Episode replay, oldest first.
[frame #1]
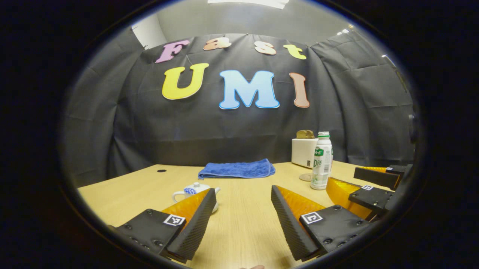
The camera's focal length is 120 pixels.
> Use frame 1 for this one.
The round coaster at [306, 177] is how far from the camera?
426 mm
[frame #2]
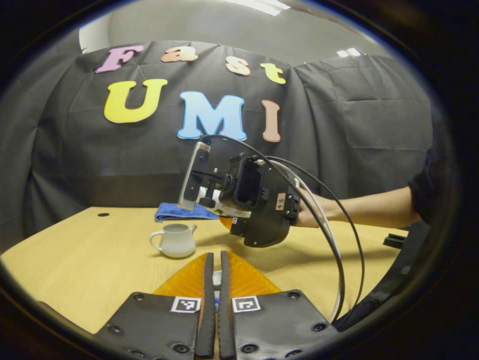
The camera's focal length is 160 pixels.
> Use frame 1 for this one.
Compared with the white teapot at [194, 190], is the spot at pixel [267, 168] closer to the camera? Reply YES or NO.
NO
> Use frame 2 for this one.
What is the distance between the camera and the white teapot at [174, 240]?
309 mm
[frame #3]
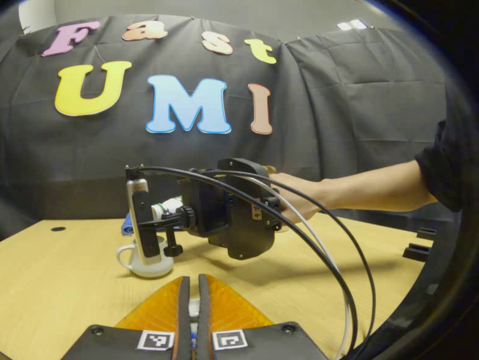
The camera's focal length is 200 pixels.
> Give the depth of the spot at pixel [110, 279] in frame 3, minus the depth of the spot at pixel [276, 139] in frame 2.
-735 mm
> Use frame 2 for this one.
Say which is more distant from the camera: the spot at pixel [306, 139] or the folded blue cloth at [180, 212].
The spot at pixel [306, 139]
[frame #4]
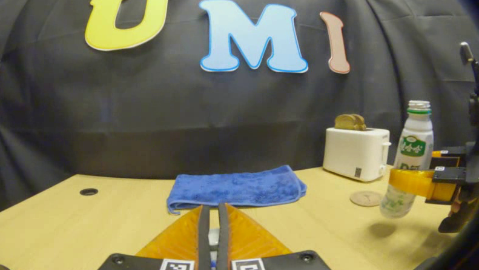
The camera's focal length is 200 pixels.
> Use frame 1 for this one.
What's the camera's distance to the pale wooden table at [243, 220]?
211 mm
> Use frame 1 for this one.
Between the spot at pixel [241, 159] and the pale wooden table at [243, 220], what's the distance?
521 mm
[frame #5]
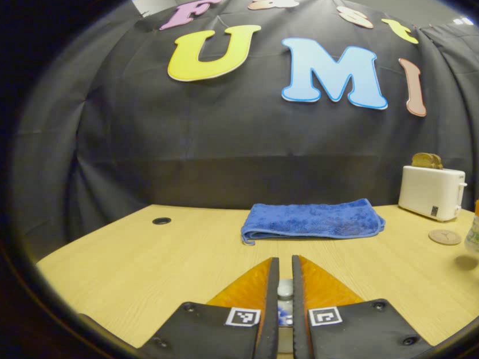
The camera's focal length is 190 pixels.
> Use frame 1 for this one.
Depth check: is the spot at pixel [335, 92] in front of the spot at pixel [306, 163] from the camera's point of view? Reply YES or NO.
NO
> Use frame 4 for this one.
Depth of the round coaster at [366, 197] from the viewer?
411 mm
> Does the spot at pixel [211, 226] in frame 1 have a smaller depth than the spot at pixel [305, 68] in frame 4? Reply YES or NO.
YES
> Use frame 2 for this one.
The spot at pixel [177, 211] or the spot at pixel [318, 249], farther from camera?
The spot at pixel [177, 211]
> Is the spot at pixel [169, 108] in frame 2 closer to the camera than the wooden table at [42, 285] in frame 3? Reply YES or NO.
NO
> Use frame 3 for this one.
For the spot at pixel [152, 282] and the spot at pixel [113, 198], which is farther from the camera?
The spot at pixel [113, 198]
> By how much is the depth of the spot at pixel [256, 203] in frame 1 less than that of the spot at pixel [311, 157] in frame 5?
248 mm
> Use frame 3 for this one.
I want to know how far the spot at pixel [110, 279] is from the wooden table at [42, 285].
148 mm
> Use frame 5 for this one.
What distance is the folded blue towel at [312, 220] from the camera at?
404 mm
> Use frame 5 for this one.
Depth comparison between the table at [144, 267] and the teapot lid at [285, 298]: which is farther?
The table
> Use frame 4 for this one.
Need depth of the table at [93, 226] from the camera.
282 mm
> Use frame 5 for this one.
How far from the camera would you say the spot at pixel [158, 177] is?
655 mm
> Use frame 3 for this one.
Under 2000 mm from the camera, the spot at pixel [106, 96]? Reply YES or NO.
YES
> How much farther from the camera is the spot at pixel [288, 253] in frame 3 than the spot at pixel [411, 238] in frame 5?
184 mm
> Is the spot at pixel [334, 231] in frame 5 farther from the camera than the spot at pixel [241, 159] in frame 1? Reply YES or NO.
NO
